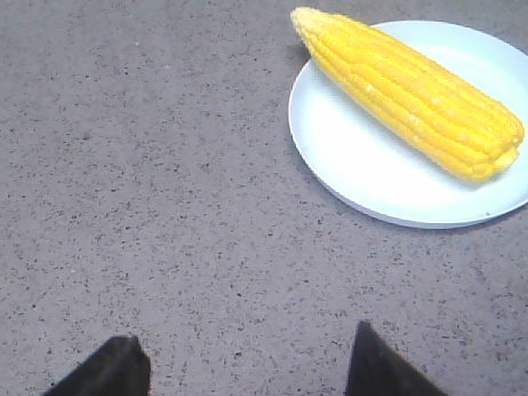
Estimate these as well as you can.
Reading the photo left to right like a line of English text, do you come to the corn before or after the photo's centre?
Answer: After.
If the robot turned its wrist camera as little as possible so that the corn just slipped out of view, would it turn right or left?
Answer: Left.
